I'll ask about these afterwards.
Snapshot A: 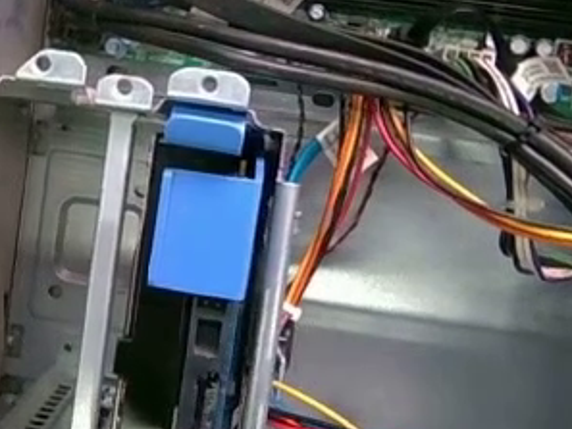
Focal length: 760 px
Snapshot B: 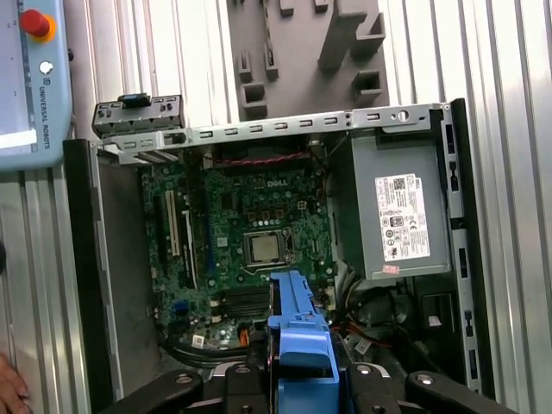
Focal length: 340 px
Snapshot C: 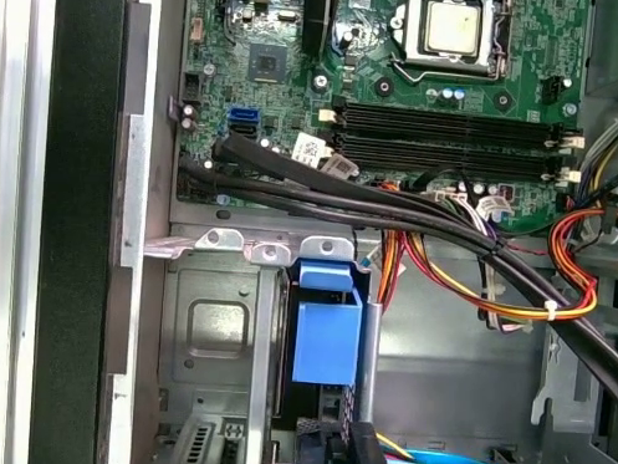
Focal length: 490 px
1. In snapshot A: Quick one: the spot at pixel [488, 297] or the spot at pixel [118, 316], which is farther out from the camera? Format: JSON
{"result": "spot at pixel [488, 297]"}
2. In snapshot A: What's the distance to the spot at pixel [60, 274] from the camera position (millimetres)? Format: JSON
{"result_mm": 316}
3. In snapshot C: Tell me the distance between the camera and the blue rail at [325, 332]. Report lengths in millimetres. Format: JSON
{"result_mm": 157}
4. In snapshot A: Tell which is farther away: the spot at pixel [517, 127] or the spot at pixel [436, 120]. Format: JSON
{"result": "spot at pixel [436, 120]"}
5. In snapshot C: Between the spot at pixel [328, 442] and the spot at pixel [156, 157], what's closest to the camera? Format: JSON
{"result": "spot at pixel [328, 442]"}
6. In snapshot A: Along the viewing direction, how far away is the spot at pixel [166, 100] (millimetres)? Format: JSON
{"result_mm": 160}
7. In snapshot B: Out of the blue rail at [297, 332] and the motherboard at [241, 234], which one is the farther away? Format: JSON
{"result": "motherboard"}
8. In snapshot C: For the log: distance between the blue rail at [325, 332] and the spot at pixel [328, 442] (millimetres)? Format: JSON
{"result_mm": 36}
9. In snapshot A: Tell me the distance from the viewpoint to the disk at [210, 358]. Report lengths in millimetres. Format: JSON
{"result_mm": 170}
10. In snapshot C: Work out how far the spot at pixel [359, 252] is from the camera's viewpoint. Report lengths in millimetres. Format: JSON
{"result_mm": 264}
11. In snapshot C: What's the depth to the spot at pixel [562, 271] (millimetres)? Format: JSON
{"result_mm": 266}
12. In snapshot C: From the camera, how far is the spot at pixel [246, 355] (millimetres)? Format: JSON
{"result_mm": 309}
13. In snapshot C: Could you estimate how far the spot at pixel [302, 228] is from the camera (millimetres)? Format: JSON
{"result_mm": 304}
